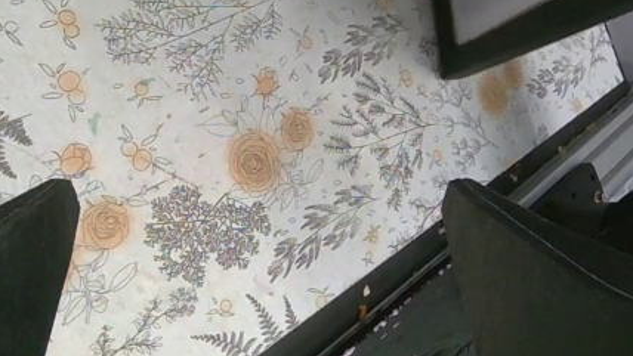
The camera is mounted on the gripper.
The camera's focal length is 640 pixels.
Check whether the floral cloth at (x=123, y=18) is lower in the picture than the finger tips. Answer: no
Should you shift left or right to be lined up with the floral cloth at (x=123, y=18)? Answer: left
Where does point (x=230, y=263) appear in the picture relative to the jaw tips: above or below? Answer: below
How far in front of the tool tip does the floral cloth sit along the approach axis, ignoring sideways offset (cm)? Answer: 20.1 centimeters
